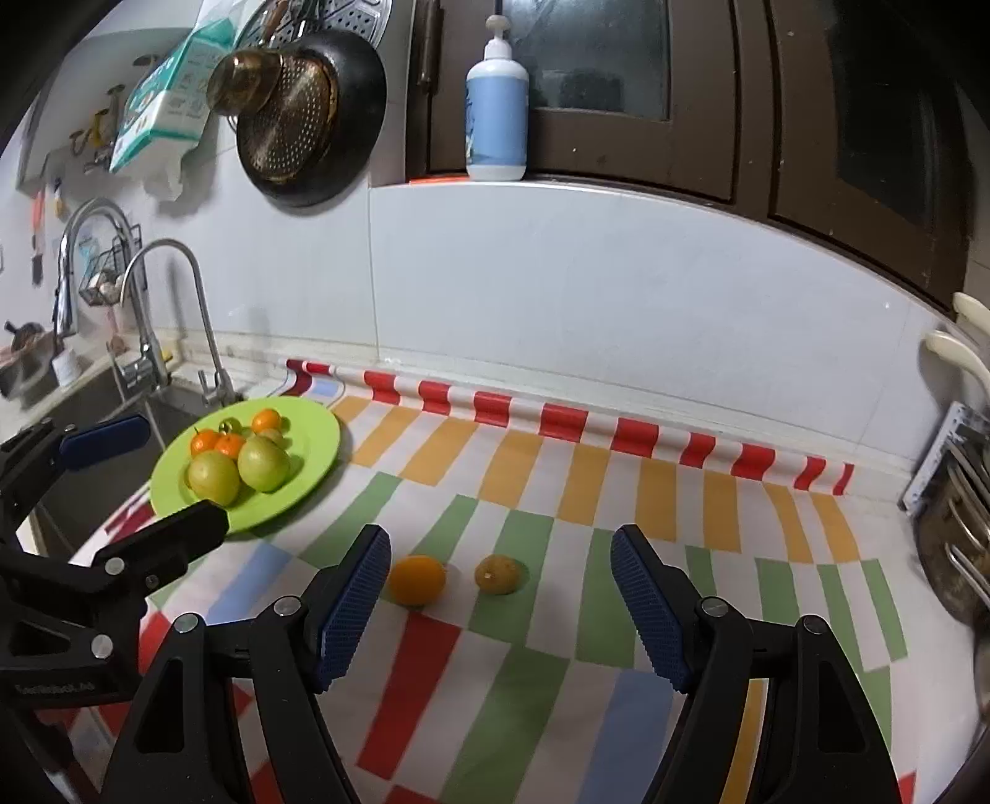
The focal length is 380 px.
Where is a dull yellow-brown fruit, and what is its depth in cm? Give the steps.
Location: (496, 576)
Endpoints: (474, 574), (521, 574)
Span in pixels = 521 - 474 = 47 px
Real span ~ 3.0 cm
Distance = focal length * real span / span in pixels = 380 * 3.0 / 47 = 24.3 cm
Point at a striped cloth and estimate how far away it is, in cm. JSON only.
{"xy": [527, 696], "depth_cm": 17.7}
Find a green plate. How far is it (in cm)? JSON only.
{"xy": [310, 431], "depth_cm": 36.3}
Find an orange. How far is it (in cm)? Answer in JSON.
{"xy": [417, 579], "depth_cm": 21.8}
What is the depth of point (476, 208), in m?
0.313
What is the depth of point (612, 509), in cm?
30.8
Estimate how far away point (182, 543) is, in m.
0.083
